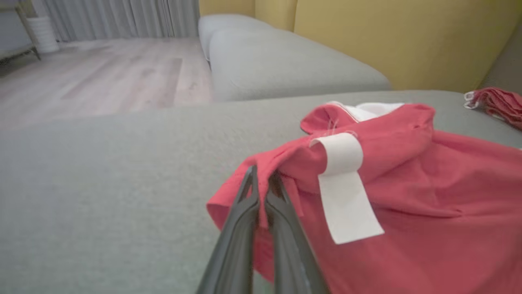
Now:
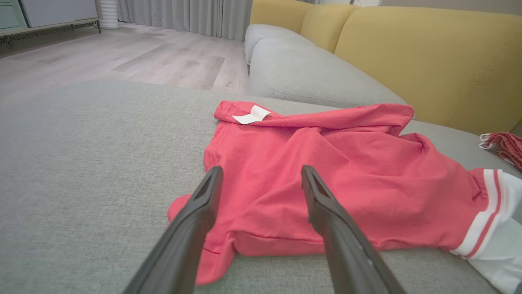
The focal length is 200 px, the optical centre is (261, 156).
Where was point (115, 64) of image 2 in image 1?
[63, 92]
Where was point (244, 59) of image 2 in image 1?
[203, 55]
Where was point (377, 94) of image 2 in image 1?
[347, 69]
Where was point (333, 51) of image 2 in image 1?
[293, 30]
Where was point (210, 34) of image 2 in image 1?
[161, 35]
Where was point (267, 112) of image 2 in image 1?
moved
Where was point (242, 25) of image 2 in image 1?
[193, 19]
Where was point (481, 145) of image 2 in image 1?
[467, 105]
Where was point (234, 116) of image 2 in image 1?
moved
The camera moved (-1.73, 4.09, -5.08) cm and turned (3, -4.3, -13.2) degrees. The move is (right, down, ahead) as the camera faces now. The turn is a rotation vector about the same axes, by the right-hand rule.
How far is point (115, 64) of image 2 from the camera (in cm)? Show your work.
Same point in image 1: (63, 92)
Lens distortion: too large to triangulate
Depth by eye ≈ 146.6 cm
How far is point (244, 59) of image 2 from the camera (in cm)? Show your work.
Same point in image 1: (203, 55)
Lens distortion: small
With the camera's turn undone = (203, 55) rotated by (-3, 4.3, 13.2) degrees = (242, 61)
Parallax in x = 242 - 244 = -2 px, too small to triangulate
Depth by eye ≈ 226.8 cm
